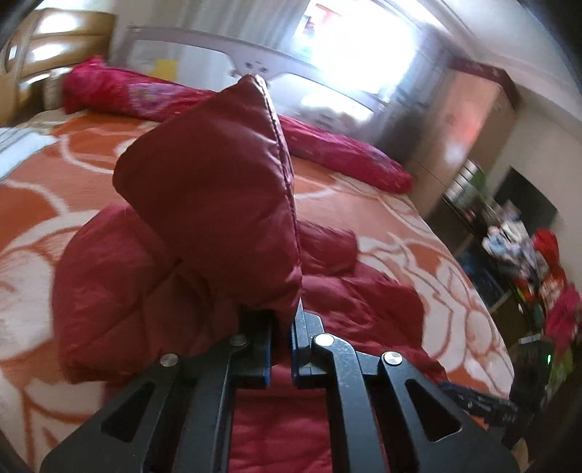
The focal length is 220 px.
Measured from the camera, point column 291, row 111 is 1.3 m away.
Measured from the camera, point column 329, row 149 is 0.8 m away.
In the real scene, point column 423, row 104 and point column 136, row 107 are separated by 2.4 m, point to point.
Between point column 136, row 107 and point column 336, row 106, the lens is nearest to point column 136, row 107.
